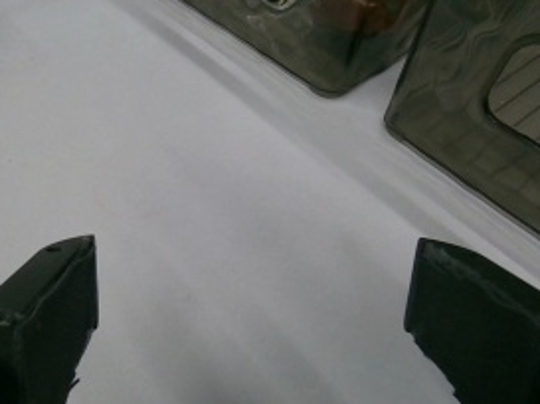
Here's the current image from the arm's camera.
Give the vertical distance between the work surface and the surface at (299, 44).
19 mm
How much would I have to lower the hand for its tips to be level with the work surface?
38 mm
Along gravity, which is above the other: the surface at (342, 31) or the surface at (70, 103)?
the surface at (342, 31)
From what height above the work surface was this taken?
135 mm
